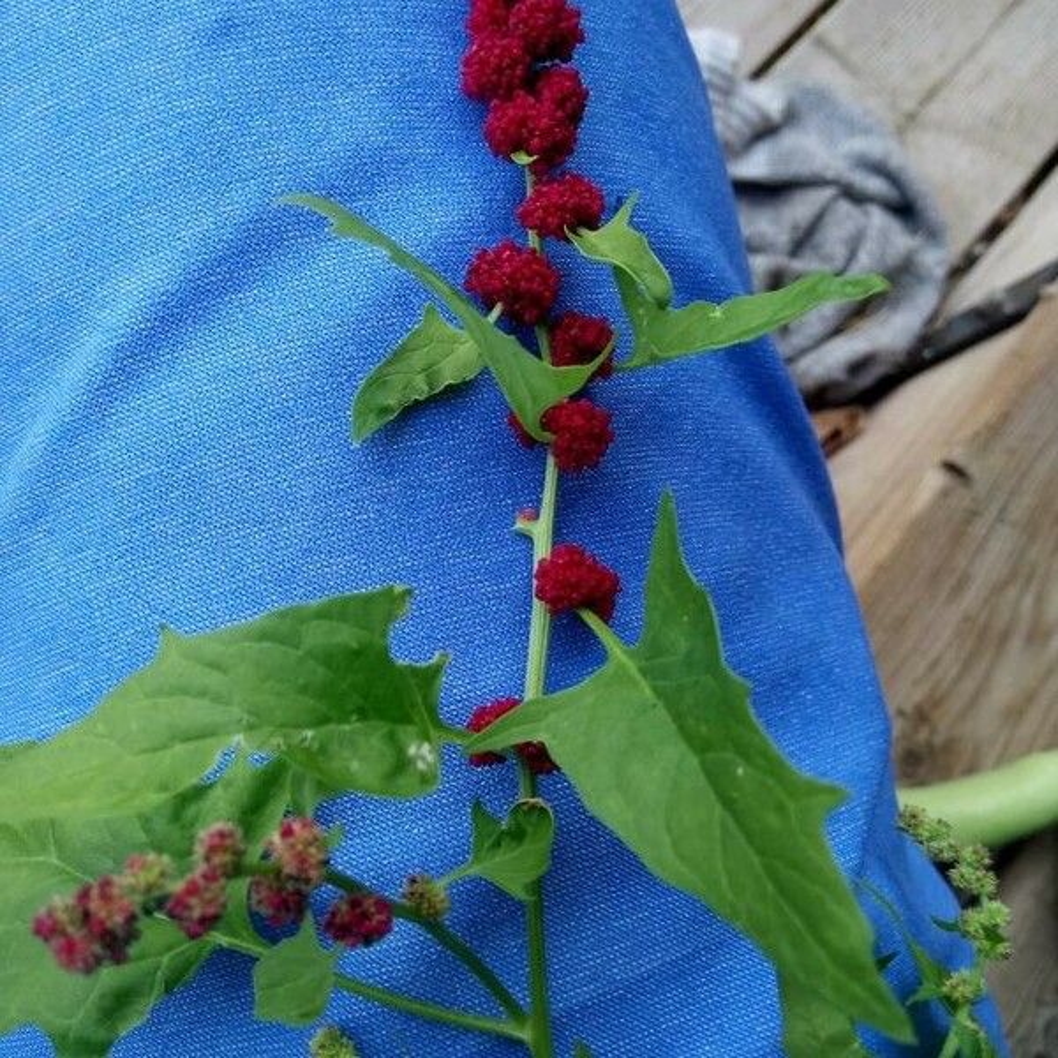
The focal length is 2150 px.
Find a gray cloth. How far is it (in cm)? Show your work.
Pixel: (826, 217)
Opposite edges: (727, 34), (893, 365)
Span in pixels = √((893 − 727)² + (365 − 34)²) = 370 px
True span ≈ 11.3 cm
Depth = focal length × true span / span in pixels = 2150 × 11.3 / 370 = 65.7 cm
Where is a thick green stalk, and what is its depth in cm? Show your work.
Pixel: (533, 688)
Opposite edges: (526, 166), (540, 1055)
Span in pixels = √((540 − 526)² + (1055 − 166)²) = 889 px
True span ≈ 14.4 cm
Depth = focal length × true span / span in pixels = 2150 × 14.4 / 889 = 34.8 cm
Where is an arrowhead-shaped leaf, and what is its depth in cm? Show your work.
Pixel: (709, 789)
Opposite edges: (593, 619), (889, 1032)
Span in pixels = √((889 − 593)² + (1032 − 619)²) = 508 px
True span ≈ 6.4 cm
Depth = focal length × true span / span in pixels = 2150 × 6.4 / 508 = 27.1 cm
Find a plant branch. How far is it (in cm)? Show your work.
Pixel: (394, 997)
Opposite edges: (210, 937), (524, 1039)
Span in pixels = √((524 − 210)² + (1039 − 937)²) = 330 px
True span ≈ 4.8 cm
Depth = focal length × true span / span in pixels = 2150 × 4.8 / 330 = 31.3 cm
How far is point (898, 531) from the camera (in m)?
0.587
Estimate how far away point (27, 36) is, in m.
0.378
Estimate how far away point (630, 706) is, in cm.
28.7
